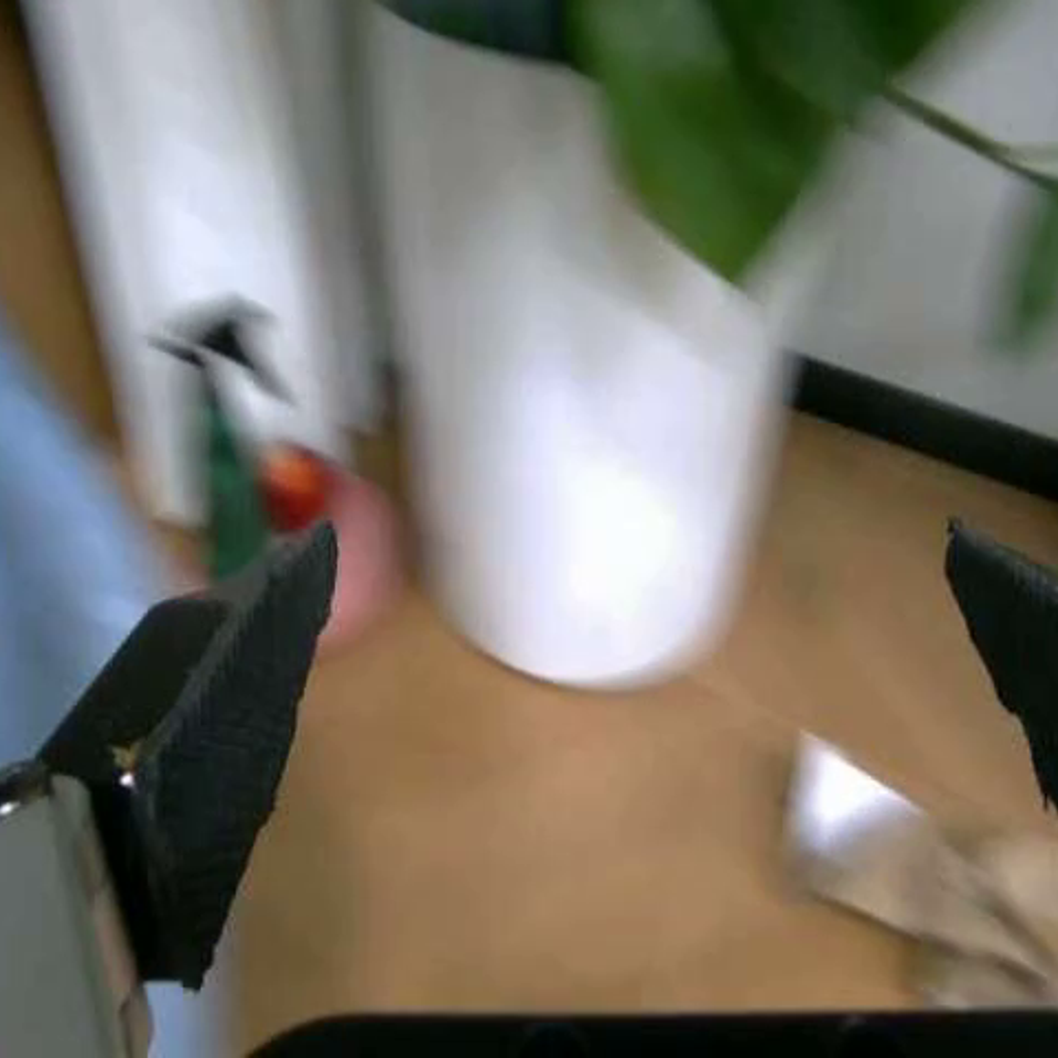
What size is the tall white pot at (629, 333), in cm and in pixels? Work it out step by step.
Actual size ≈ 30.2 cm
Edges: (402, 359), (772, 317)
Apparent size = √((772 - 402)² + (359 - 317)²) = 372 px
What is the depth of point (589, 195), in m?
0.437
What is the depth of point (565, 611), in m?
0.619
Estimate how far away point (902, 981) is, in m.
0.520
